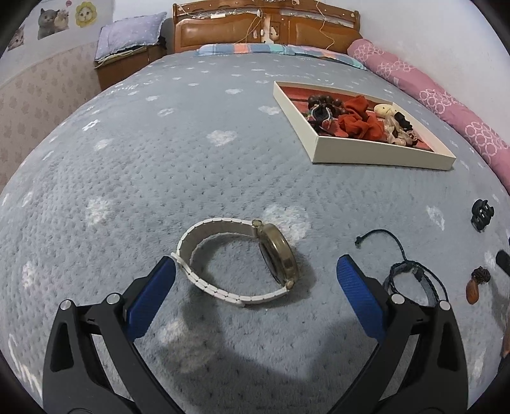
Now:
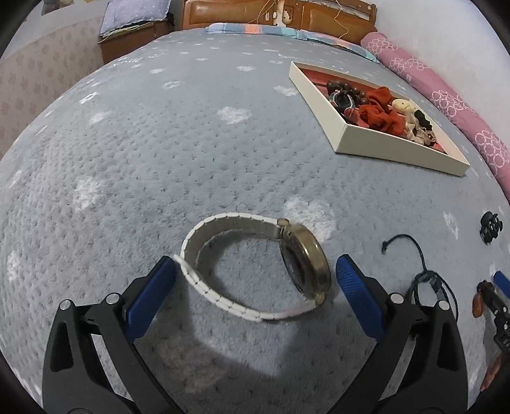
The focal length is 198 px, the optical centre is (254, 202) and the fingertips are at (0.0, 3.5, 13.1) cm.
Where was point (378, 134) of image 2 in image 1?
[353, 142]
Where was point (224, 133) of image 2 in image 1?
[213, 154]
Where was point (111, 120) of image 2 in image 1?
[114, 147]
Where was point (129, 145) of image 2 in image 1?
[132, 168]
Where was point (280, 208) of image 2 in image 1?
[260, 214]
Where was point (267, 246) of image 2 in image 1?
[249, 246]
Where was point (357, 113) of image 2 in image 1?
[336, 124]
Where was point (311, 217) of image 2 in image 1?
[287, 220]
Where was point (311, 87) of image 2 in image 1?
[290, 105]
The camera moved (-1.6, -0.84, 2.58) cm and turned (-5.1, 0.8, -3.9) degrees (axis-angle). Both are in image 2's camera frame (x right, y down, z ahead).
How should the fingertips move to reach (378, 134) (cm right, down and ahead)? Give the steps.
Same point in image 1: (353, 142)
Lens distortion: too large to triangulate
Depth ≈ 16.1 cm
Right of the camera ≈ 12.4 cm
Down from the camera ≈ -6.8 cm
Offset = (right, down, depth) − fingertips = (12.4, -6.8, 16.1) − (0.0, 3.5, 13.1) = (12.4, -10.3, 3.0) cm
Between the fingers? no
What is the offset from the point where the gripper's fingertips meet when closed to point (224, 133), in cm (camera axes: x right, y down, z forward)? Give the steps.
Same point in image 1: (213, 154)
Lens distortion: small
With the camera's turn undone = (213, 154) rotated by (5.1, -0.8, 3.9) degrees = (213, 132)
Disparity in x = 213 − 224 = -11 px
Pixels from centre = 213 − 254 = -41 px
Depth = (focal length × move right − pixels from centre × move ahead) ÷ disparity = (198 × (-1.6) − (-41) × 2.58) ÷ (-11) = (-316.8 − (-105.78)) ÷ (-11) = -211.02 ÷ (-11) = 19.2 cm
Right of the camera ≈ -3.1 cm
Down from the camera ≈ -7.1 cm
Offset = (right, down, depth) − fingertips = (-3.1, -7.1, 19.2) − (0.0, 3.5, 13.1) = (-3.1, -10.6, 6.1) cm
Between the fingers? no
